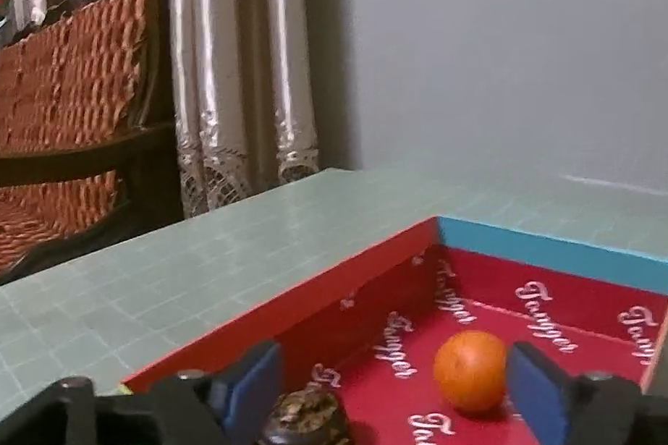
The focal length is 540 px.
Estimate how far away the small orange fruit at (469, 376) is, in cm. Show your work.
Physical size ≈ 4.1 cm
Opposite edges: (469, 330), (469, 414)
Apparent size = 414 - 330 = 84 px
Depth = focal length · physical size / apparent size = 540 · 4.1 / 84 = 26.4 cm
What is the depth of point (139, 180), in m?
0.796
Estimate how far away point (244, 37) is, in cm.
70.9
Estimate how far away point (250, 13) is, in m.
0.703
